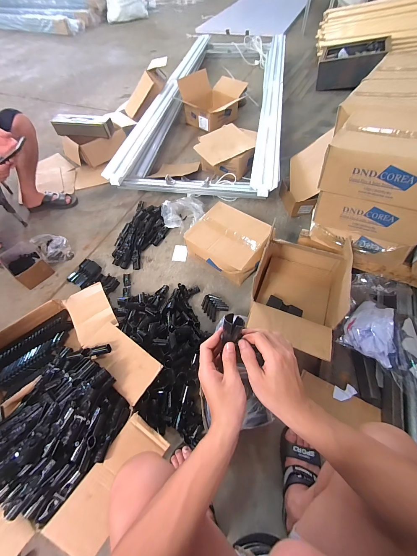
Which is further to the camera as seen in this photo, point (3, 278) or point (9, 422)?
point (3, 278)

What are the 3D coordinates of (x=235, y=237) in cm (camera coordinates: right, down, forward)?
(12.2, -18.2, 105.0)

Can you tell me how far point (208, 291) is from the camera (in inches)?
40.68

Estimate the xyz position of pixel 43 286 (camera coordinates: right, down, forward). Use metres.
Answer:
(-0.760, 0.040, 1.091)

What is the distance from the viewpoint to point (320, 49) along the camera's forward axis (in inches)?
77.05

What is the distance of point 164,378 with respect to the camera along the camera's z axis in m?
0.76

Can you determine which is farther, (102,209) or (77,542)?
(102,209)

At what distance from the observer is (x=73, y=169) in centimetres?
158.0

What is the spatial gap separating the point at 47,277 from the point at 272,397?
3.782 feet

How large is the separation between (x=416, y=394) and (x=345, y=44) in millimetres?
2628

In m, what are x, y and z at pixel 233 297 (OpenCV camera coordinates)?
(0.108, 0.085, 1.006)

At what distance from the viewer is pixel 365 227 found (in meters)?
0.76

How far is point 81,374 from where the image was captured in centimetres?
68.6

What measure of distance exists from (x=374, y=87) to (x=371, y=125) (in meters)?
0.35

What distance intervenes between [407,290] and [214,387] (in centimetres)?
91.2

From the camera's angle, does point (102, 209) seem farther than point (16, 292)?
Yes

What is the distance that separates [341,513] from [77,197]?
65.57 inches

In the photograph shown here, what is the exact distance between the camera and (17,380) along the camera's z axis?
2.714 feet

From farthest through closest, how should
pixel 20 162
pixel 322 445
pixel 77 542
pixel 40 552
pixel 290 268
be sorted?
pixel 20 162, pixel 290 268, pixel 40 552, pixel 77 542, pixel 322 445

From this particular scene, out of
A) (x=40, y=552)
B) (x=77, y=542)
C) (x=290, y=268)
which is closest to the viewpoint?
(x=77, y=542)

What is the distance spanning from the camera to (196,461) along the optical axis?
0.33 meters

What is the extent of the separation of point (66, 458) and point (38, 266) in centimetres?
80.7

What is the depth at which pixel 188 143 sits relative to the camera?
5.507ft
